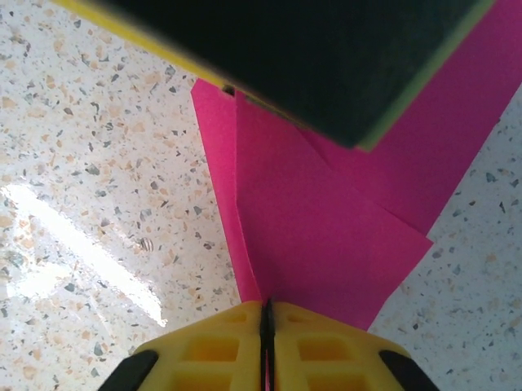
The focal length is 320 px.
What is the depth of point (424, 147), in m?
0.113
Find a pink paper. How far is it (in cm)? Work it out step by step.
Location: (323, 250)
Edges: (232, 263), (321, 159)
Size in the image = sqrt((321 - 232)**2 + (263 - 159)**2) = 137 px
Physical size ~ 4.6 cm
Distance from the camera = focal length * physical size / size in the image = 320 * 4.6 / 137 = 10.7 cm
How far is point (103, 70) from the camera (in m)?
0.105
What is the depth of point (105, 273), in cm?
10.7
